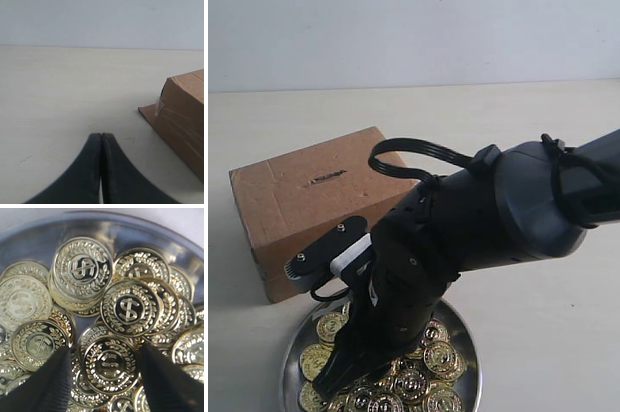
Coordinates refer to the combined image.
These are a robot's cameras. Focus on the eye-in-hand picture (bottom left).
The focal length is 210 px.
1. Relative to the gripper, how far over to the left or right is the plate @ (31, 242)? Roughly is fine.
Maybe 4 cm to the left.
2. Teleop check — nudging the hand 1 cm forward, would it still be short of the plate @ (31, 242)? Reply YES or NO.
YES.
